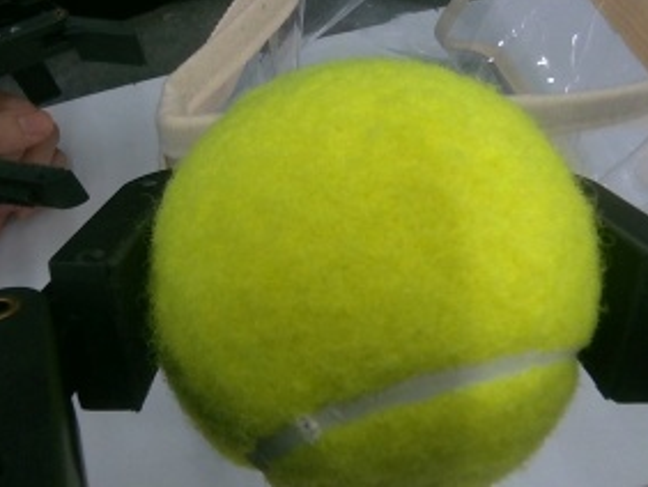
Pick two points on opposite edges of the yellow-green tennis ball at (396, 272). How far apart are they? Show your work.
True size: about 6.4 cm
Edge pixels: (150, 272), (600, 272)
Size in pixels = 600 - 150 = 450 px
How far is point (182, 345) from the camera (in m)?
0.07
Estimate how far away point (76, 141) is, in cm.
36.4
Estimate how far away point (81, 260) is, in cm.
7.0
